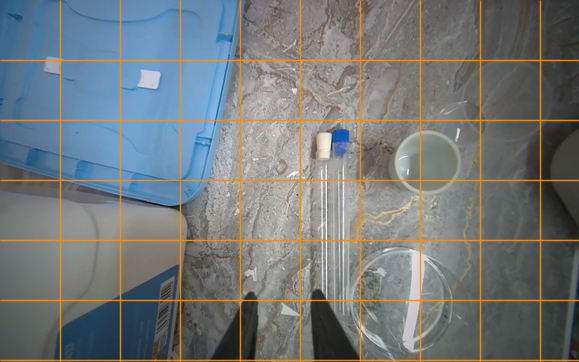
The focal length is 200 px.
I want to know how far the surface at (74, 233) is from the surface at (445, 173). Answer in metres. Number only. 0.240
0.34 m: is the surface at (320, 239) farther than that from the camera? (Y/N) N
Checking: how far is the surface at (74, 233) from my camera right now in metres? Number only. 0.105
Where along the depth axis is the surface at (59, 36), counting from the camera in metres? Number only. 0.253
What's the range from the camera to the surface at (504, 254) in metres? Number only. 0.171
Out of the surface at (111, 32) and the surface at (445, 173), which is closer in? surface at (445, 173)
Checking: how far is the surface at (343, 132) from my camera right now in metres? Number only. 0.184
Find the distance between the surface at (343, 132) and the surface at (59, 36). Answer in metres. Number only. 0.365
